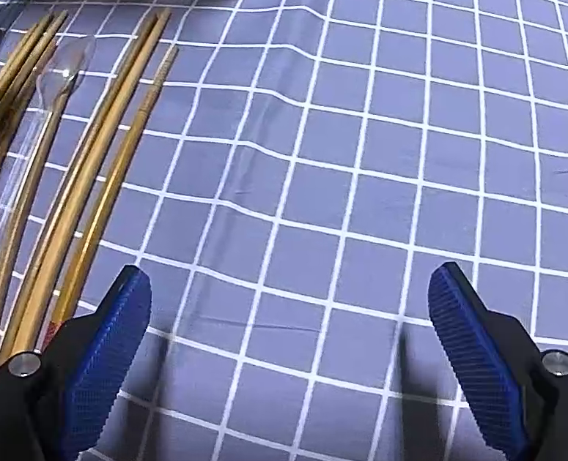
What's the extra depth of the spot at (374, 47) beyond the spot at (549, 347)? In millimetres, please. Use a full sentence.

With the spot at (549, 347) set to zero depth, the spot at (374, 47) sits at 55 mm.

need distance the spot at (374, 47) to the spot at (260, 14)
In millimetres, please. Reply in plain English.

Straight-line distance, the spot at (374, 47) to the spot at (260, 14): 62 mm.

Roughly how far is the spot at (363, 456) from the spot at (65, 274) in the actual scene? In millimetres, please. Reply in plain English.

Straight-line distance, the spot at (363, 456) to the spot at (65, 274): 134 mm.

What is the distance between the camera and the spot at (65, 274)? In millimetres, please. Use a full sentence.

The spot at (65, 274) lies at roughly 171 mm from the camera.

How far off is the spot at (179, 105) from whoever took this picture? In millimetres, please. Use a full sentence.

The z-distance from the camera to the spot at (179, 105) is 199 mm.

Check if the spot at (363, 456) is closer to camera than the spot at (260, 14). Answer yes or no.

yes

